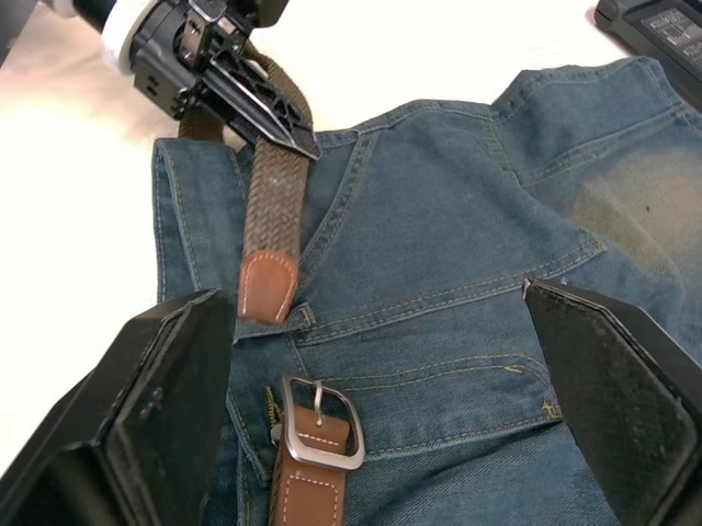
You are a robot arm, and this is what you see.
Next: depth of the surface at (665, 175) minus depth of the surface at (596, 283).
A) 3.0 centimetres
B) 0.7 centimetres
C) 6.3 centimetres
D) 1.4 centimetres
C

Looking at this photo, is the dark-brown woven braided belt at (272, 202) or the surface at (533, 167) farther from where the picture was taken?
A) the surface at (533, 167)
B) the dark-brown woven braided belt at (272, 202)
A

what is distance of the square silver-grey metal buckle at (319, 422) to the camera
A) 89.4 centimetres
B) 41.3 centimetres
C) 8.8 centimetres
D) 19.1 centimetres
D

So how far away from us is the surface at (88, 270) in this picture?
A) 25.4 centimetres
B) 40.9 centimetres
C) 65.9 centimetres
A

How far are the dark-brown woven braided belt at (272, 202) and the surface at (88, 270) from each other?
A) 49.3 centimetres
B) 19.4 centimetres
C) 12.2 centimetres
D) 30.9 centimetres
C

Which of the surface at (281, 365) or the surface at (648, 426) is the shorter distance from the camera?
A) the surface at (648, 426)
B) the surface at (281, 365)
A

